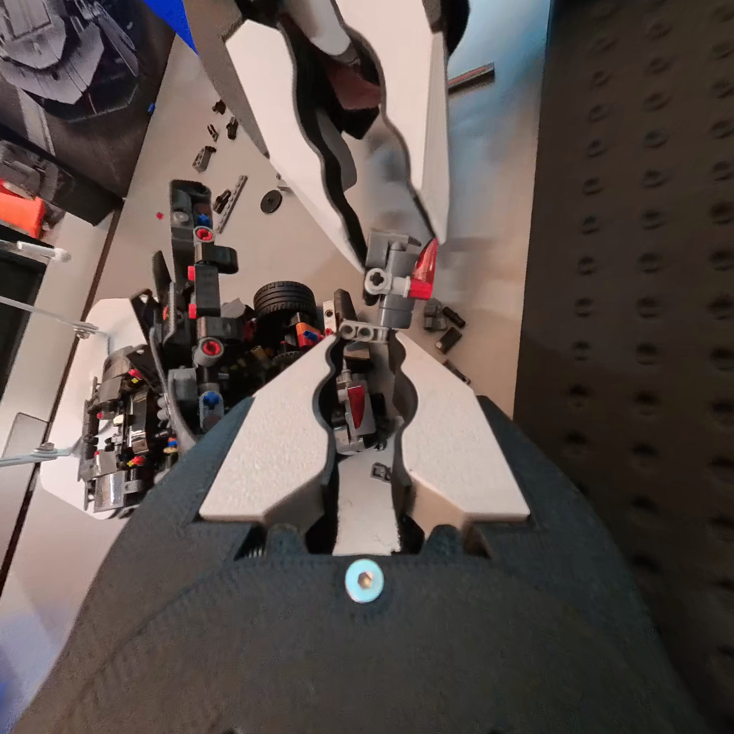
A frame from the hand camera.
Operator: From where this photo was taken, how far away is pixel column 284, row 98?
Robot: Around 0.121m.
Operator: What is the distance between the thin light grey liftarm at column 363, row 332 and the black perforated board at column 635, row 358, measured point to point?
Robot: Around 0.120m.
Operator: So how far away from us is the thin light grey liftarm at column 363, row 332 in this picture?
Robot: Around 0.140m.
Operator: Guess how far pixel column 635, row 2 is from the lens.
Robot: Around 0.166m.
